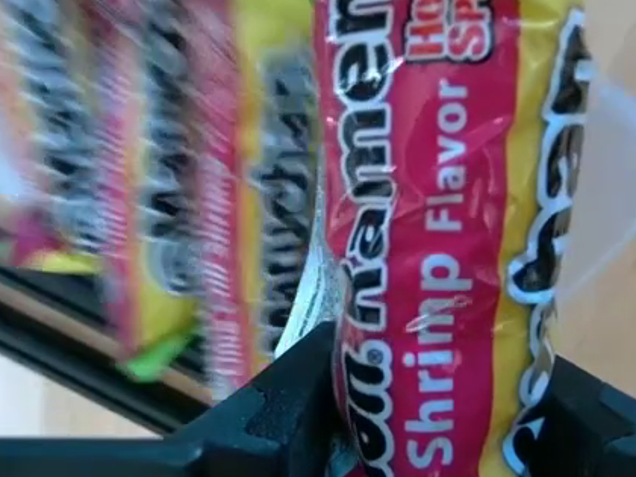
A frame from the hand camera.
Input: What's the z-distance of the spot at x=285, y=65 from the camera?
[A] 12.2cm [B] 17.2cm
Output: B
Input: Which one is closer up, the spot at x=137, y=135 or the spot at x=505, y=320?
[A] the spot at x=137, y=135 [B] the spot at x=505, y=320
Output: B
Input: How far does the camera sit from the spot at x=597, y=395?
[A] 6.6cm [B] 3.6cm
Output: A
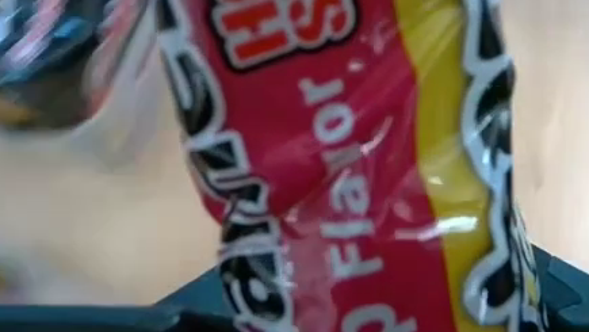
Input: What's the z-distance of the spot at x=210, y=130 from the camera?
[A] 9.9cm [B] 5.6cm [C] 17.8cm
Output: B
Input: How far does the camera sit from the spot at x=363, y=191?
[A] 3.8cm [B] 10.7cm [C] 7.6cm [D] 5.3cm
Output: D
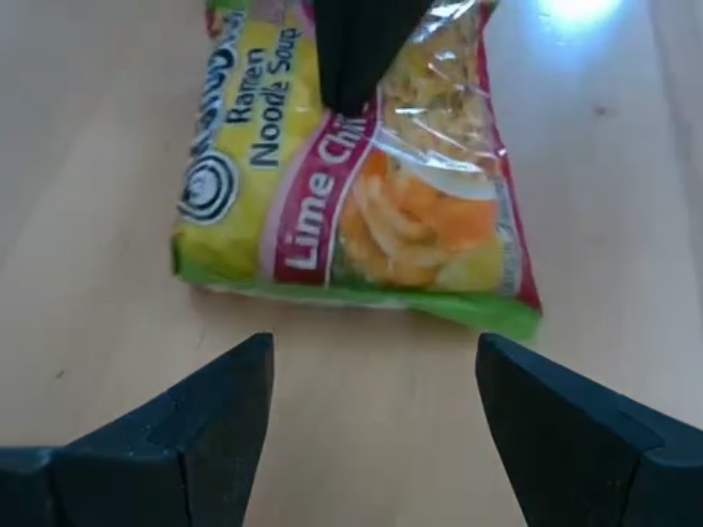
Input: What's the z-distance of the spot at x=520, y=236 from the camera?
[A] 29.4cm [B] 15.0cm [C] 57.6cm
Output: B
Input: How far does the camera sit from the spot at x=450, y=164?
[A] 7.6cm [B] 3.9cm [C] 2.0cm [D] 14.9cm
Output: D
